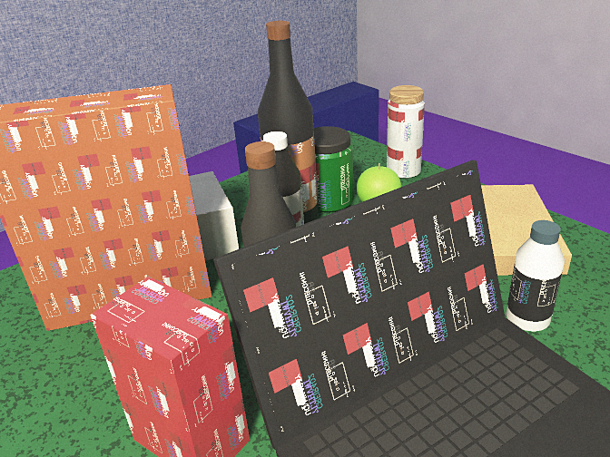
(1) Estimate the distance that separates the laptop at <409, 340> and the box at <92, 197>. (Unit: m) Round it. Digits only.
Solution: 0.38
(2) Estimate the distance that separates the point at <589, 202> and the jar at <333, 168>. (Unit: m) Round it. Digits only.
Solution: 2.19
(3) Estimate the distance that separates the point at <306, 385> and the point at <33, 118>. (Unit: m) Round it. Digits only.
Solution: 0.38
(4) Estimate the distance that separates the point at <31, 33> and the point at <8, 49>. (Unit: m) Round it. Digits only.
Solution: 0.12
